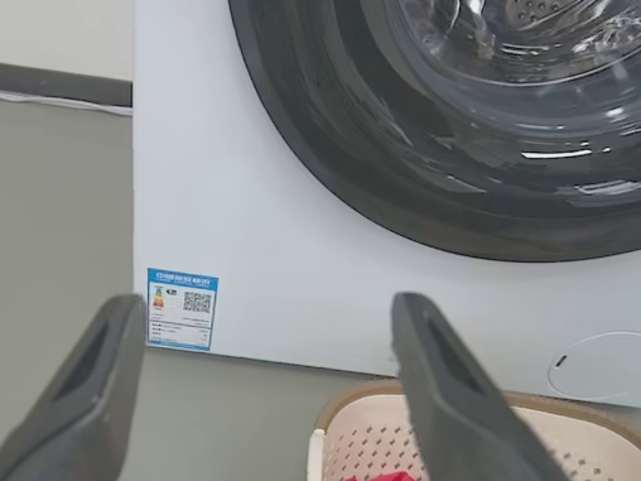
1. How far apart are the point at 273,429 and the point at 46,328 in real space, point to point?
26.9 centimeters
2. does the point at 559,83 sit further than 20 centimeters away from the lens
yes
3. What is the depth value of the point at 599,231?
52.7 centimeters
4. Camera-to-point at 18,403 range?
58.8 centimeters
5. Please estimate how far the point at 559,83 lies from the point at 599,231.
12.7 centimeters
